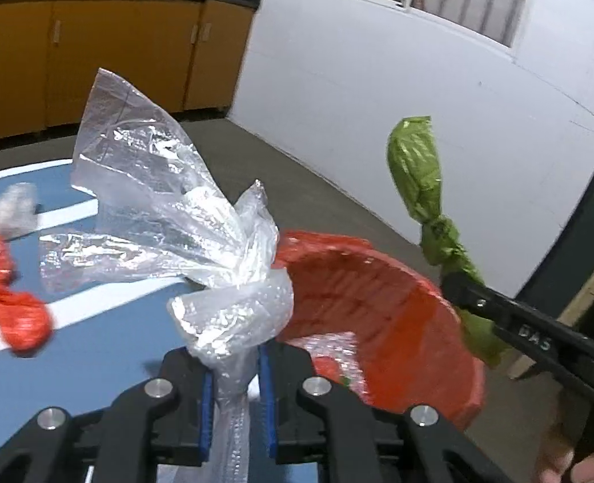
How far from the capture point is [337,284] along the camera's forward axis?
47.2 cm

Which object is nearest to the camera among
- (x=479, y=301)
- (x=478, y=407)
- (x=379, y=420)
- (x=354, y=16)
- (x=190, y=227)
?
(x=379, y=420)

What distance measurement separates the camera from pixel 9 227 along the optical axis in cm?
26.3

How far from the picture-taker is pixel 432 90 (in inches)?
52.57

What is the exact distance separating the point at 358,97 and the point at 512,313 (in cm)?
159.8

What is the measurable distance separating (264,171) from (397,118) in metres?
0.69

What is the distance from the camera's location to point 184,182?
14.4 cm

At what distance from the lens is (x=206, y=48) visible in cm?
169.1

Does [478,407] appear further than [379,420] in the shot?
Yes

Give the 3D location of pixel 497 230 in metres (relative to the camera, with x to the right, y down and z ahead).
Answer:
(0.860, -0.042, 1.322)

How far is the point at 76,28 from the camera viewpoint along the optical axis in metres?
1.10

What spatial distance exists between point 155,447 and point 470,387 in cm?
36.6

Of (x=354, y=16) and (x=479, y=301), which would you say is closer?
(x=479, y=301)

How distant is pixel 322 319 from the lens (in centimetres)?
49.8

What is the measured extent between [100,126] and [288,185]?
154.2cm

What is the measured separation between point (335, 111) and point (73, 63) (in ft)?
4.22

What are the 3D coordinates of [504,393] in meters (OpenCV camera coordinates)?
(0.780, 0.540, 1.030)

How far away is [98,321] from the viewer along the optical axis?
24.6cm

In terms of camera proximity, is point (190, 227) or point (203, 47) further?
point (203, 47)

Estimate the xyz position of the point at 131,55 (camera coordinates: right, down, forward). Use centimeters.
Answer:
(-77.3, -92.0, 139.9)

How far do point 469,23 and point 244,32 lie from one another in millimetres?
1267

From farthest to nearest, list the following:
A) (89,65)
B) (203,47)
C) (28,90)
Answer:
(203,47) > (89,65) > (28,90)

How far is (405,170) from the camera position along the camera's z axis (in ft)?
0.69
